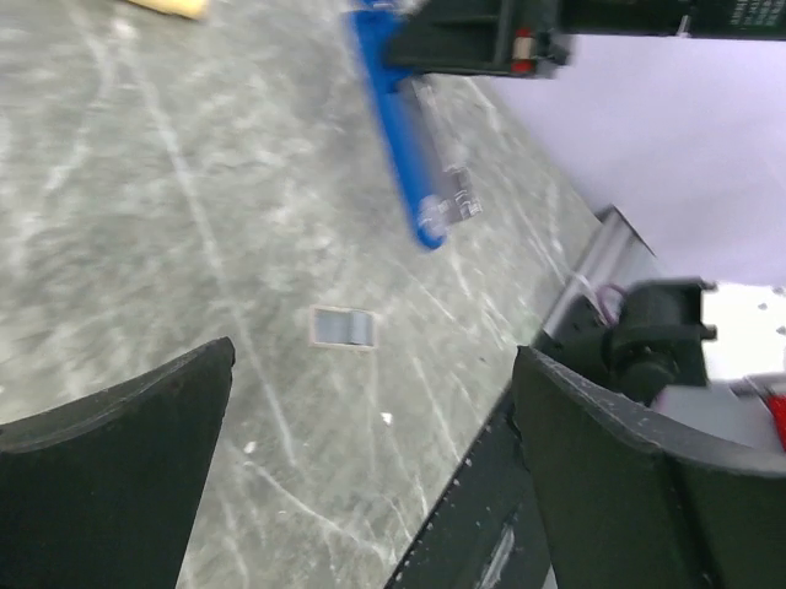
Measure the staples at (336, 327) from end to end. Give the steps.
Real span ≈ 5.3 cm
Edge pixels: (309, 325), (375, 331)
Span in the image = √((375 − 309)² + (331 − 325)²) = 66 px
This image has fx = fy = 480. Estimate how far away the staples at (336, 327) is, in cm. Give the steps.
Distance from the camera = focal length × real span / span in the image = 480 × 5.3 / 66 = 38.5 cm
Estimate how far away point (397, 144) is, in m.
0.28
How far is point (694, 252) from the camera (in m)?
0.64
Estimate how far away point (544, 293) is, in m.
0.52
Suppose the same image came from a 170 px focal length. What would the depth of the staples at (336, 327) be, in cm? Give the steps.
Distance from the camera = focal length × real span / span in the image = 170 × 5.3 / 66 = 13.7 cm
